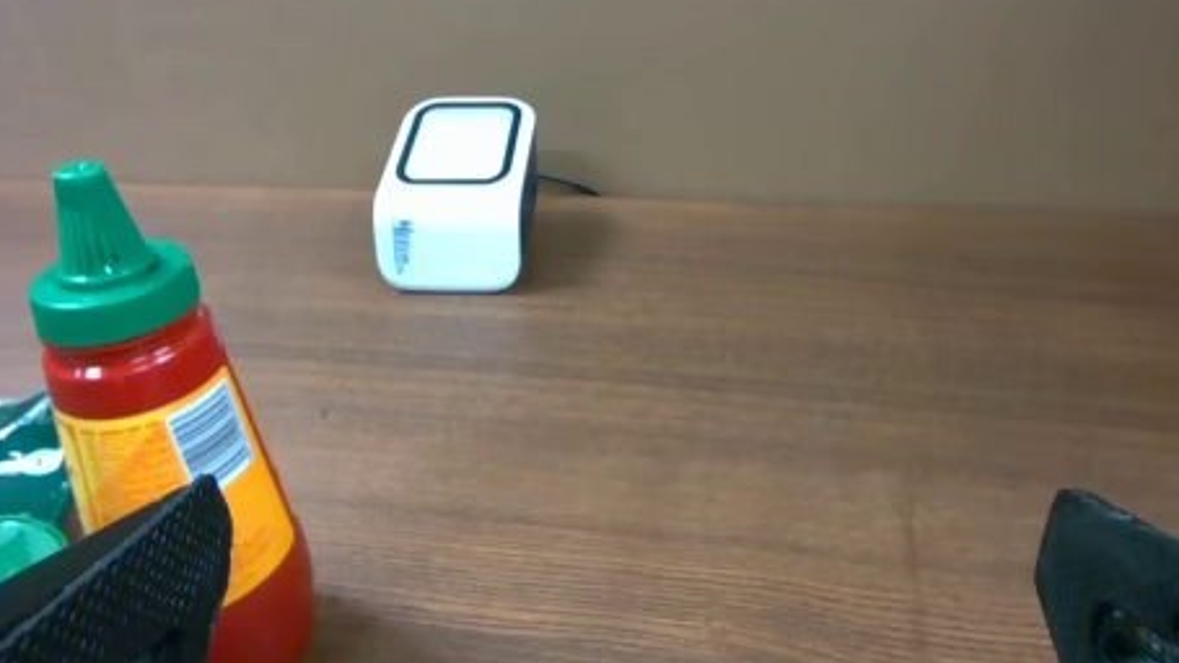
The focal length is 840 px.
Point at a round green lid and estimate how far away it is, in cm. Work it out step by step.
Pixel: (120, 283)
Endpoints: (115, 187), (115, 340)
Apparent span = 340 - 187 = 153 px
True span ~ 4.1 cm
Depth = focal length * true span / apparent span = 840 * 4.1 / 153 = 22.5 cm
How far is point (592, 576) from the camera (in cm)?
32.1
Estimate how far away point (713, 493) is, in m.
0.358
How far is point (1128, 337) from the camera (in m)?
0.460
